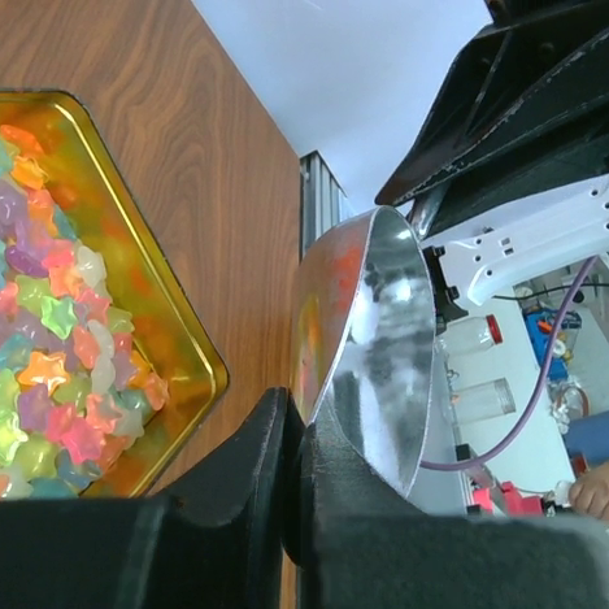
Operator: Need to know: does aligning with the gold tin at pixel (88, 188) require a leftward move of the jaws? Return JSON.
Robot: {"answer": true}
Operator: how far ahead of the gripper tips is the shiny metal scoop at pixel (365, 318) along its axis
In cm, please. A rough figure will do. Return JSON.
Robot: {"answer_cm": 4}
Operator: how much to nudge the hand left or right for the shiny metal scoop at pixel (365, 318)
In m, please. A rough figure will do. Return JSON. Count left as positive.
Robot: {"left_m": -0.02}
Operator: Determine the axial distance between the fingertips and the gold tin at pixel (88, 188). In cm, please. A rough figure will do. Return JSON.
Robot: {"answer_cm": 14}
